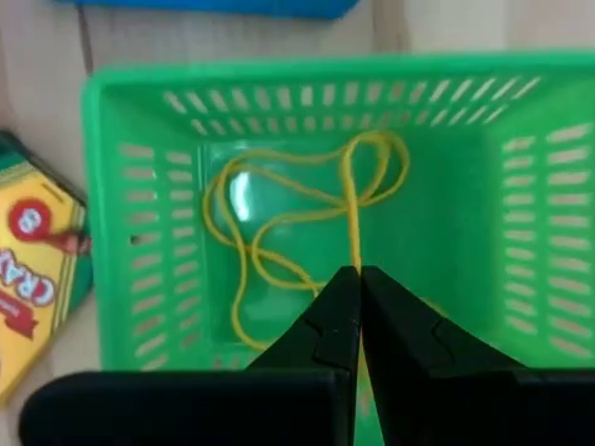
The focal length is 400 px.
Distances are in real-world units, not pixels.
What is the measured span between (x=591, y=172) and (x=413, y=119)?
0.06 metres

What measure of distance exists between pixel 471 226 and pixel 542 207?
32mm

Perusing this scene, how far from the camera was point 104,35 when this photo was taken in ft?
0.57

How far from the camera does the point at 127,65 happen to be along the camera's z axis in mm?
173

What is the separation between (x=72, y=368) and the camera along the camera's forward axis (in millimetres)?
183

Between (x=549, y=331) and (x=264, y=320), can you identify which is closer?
(x=549, y=331)

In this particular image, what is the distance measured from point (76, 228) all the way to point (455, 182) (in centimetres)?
15.5

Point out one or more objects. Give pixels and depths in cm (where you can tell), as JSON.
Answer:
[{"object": "green basket", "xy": [554, 223], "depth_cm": 12.9}, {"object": "yellow-tan rubber band", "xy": [299, 217]}]

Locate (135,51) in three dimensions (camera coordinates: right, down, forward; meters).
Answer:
(-0.066, -0.071, 0.172)

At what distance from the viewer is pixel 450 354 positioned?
6.0 centimetres

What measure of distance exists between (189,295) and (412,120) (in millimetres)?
108

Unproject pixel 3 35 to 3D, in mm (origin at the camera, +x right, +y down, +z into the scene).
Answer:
(-121, -77, 175)

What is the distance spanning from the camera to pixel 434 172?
164 millimetres

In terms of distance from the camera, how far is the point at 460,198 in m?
0.16

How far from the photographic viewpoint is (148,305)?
137mm

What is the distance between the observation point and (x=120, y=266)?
125 mm

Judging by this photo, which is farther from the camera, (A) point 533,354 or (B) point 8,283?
(B) point 8,283

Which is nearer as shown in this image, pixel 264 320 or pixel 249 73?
pixel 249 73
